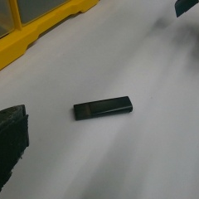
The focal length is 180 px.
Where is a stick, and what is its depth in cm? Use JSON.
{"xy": [104, 109], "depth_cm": 18.5}
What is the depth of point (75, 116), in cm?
18.4
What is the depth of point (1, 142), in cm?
6.5
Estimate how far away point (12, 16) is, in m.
0.201
